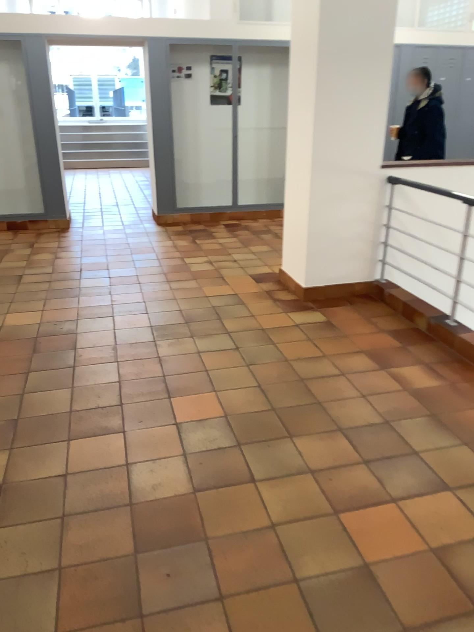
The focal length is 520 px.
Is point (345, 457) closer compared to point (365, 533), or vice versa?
point (365, 533)

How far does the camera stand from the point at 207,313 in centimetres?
390

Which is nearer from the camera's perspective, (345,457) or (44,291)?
(345,457)

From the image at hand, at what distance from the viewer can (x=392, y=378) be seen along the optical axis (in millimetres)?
3006

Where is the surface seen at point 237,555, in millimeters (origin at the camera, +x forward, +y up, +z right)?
(1820, -857, 4)

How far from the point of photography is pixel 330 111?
3699 mm

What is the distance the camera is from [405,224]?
4.16m

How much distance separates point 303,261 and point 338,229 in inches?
14.3

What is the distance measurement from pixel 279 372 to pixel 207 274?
6.15ft

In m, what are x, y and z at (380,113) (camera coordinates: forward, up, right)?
(3.80, 1.42, 1.05)

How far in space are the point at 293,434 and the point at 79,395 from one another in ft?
3.85

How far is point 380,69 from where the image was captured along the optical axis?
12.1 feet

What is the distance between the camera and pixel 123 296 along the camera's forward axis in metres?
4.23

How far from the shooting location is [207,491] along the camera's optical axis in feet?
6.99

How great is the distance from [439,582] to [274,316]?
233cm

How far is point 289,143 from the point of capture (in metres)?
4.13

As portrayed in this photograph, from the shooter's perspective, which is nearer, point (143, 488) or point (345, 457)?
point (143, 488)

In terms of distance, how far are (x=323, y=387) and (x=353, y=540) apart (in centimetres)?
109

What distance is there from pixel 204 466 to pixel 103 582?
26.3 inches

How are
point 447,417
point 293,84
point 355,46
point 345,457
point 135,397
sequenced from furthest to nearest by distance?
point 293,84 > point 355,46 > point 135,397 > point 447,417 > point 345,457

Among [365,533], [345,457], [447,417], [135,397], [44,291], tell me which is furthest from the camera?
[44,291]

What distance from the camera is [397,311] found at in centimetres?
388

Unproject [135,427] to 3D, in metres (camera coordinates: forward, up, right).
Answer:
(2.55, -0.57, -0.49)
